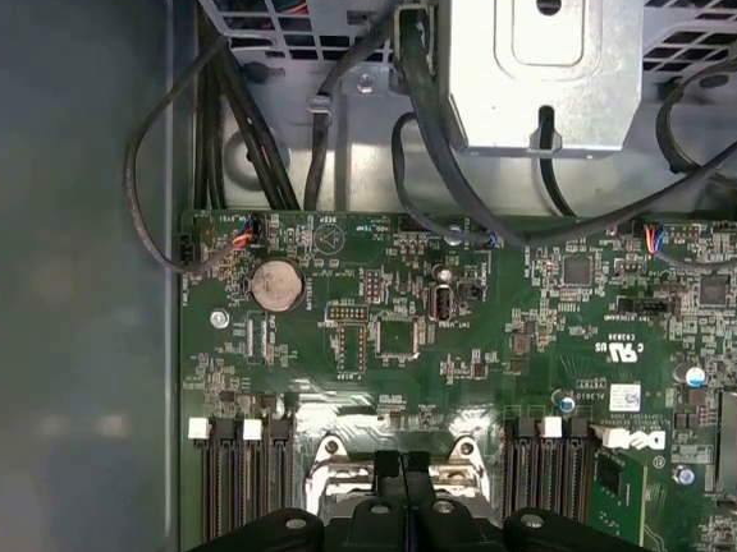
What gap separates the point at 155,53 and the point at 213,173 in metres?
0.05

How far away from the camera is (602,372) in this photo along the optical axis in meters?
0.21

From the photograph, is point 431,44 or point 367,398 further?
point 367,398

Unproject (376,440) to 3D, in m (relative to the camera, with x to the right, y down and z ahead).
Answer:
(0.003, 0.068, 0.209)

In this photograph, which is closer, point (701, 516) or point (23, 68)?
point (23, 68)

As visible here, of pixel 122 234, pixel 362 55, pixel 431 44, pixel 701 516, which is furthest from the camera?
pixel 701 516

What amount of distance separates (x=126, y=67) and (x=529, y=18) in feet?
0.40

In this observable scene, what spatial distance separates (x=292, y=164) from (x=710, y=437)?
0.21m

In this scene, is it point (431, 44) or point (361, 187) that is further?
point (361, 187)

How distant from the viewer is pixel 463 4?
0.402ft

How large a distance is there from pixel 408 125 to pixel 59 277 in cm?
14.6

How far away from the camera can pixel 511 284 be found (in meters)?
0.21

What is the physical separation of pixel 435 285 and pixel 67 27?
14.2cm

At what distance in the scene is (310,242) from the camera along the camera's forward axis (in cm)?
20.6

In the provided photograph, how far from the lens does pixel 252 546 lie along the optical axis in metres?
0.10

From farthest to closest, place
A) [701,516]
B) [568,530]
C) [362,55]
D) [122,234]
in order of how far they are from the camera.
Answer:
[701,516]
[362,55]
[122,234]
[568,530]

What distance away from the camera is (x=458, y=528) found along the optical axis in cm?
10.3

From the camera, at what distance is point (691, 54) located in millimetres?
192

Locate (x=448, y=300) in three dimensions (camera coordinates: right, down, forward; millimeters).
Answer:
(31, 10, 195)

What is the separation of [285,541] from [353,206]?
0.480 ft

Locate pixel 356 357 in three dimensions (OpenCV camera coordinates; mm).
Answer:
(-5, 33, 208)

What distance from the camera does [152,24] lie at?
181 millimetres

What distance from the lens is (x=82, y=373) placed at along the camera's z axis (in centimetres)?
14.1
